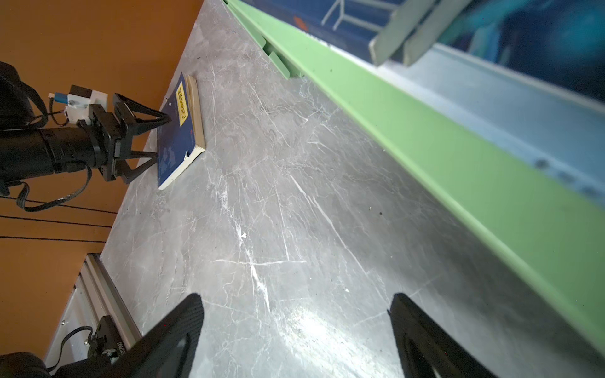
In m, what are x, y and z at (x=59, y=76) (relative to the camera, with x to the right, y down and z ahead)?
(-0.458, -0.195, 0.410)

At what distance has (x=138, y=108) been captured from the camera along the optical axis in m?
0.346

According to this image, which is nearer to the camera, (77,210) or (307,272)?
(307,272)

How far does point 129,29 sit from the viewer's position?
470 mm

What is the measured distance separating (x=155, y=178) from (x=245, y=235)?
0.945ft

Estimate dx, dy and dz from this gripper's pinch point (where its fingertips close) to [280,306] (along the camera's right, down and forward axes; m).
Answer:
(-0.013, 0.066, 0.119)

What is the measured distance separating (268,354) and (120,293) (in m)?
0.347

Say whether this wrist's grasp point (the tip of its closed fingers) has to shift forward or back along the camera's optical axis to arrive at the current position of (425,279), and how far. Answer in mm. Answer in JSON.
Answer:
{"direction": "forward", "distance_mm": 63}

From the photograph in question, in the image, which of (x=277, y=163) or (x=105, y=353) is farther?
(x=105, y=353)

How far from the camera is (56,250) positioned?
47.8cm

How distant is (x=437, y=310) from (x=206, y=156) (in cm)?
34.4

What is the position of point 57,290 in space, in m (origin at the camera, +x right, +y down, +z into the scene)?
(-0.559, 0.237, 0.498)

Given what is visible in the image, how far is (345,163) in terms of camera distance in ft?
0.709

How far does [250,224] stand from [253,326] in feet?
0.336

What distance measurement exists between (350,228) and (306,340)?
10.3 cm

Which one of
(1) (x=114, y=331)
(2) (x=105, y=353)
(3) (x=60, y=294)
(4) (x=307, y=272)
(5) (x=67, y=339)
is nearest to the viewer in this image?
(4) (x=307, y=272)

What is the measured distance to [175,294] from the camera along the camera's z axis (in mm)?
306

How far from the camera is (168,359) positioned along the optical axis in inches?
2.85

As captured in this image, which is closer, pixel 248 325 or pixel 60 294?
pixel 248 325

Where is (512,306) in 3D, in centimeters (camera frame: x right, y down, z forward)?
(13.5, 7.2, 13.2)

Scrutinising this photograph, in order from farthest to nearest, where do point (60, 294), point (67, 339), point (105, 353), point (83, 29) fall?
point (60, 294) > point (67, 339) > point (83, 29) > point (105, 353)

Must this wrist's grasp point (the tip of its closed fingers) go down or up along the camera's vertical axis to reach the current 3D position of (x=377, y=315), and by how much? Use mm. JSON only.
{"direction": "down", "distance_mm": 48}

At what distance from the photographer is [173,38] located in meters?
0.523

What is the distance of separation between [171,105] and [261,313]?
0.422 metres

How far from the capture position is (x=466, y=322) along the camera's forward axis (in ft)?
0.461

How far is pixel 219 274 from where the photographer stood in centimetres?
27.0

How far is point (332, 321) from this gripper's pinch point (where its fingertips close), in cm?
11.5
